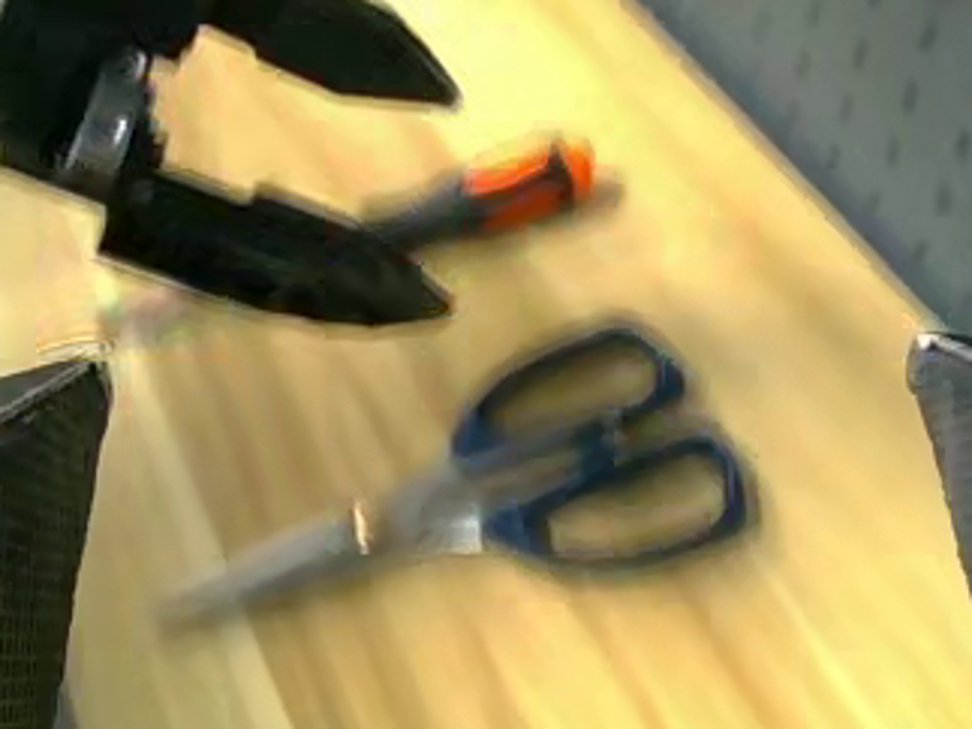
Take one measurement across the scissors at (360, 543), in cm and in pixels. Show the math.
Physical size: about 16.9 cm
Edges: (163, 614), (701, 422)
Size in the image = sqrt((701 - 163)^2 + (614 - 422)^2) = 571 px
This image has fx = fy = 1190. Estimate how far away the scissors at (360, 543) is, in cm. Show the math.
Depth = focal length * physical size / size in the image = 1190 * 16.9 / 571 = 35.2 cm
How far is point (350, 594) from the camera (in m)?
0.336
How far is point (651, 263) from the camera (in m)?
0.403
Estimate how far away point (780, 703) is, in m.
0.304
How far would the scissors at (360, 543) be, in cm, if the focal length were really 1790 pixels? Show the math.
Depth = focal length * physical size / size in the image = 1790 * 16.9 / 571 = 53.0 cm
